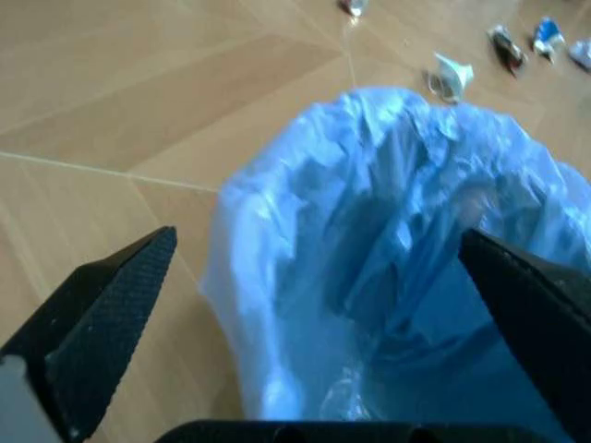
Now determine: the point at 201,23 or the point at 460,343, which is farther from the camera? Answer in a sentence.
I'd go with the point at 201,23.
Now determine: the point at 329,162 or the point at 56,153, which is farther from the camera? Answer in a sentence.
I'd go with the point at 56,153.
Now determine: the point at 211,151 or the point at 382,151, which is farther from the camera? Answer in a sentence.
I'd go with the point at 211,151.
